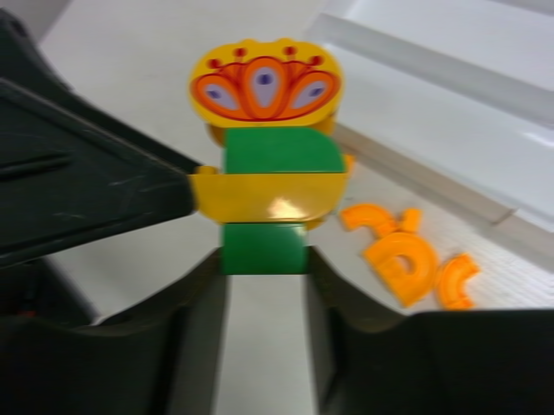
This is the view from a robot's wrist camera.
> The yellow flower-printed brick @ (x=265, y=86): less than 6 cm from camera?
nope
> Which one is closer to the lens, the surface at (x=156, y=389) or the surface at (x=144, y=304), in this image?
the surface at (x=156, y=389)
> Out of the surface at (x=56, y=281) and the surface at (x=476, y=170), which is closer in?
the surface at (x=476, y=170)
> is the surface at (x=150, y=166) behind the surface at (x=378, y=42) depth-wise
nope
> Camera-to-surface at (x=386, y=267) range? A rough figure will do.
24 cm
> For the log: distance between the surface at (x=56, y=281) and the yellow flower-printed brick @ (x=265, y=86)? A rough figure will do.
31 cm
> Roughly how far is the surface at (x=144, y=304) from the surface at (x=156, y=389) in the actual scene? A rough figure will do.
3 cm
